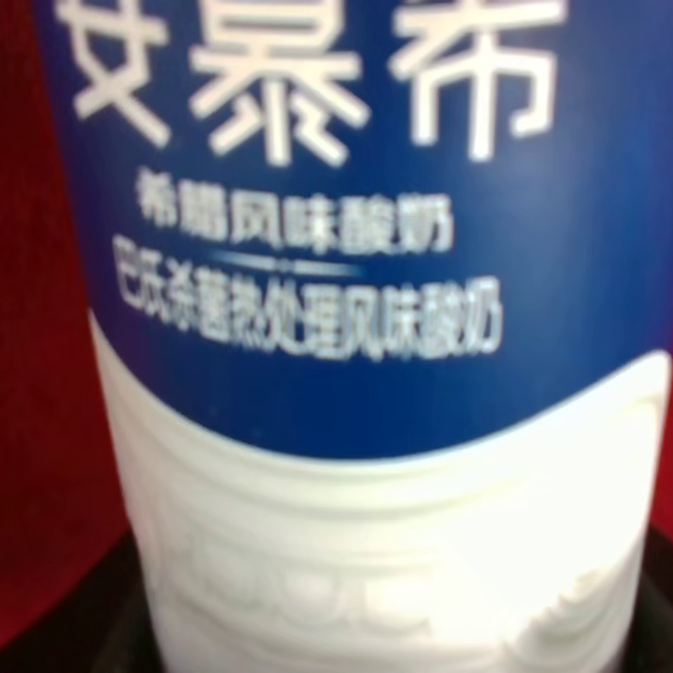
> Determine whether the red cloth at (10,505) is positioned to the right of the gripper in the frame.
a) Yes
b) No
b
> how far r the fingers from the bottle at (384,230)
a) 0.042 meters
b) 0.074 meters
b
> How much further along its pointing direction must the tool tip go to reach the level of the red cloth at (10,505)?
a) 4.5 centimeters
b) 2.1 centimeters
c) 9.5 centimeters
a
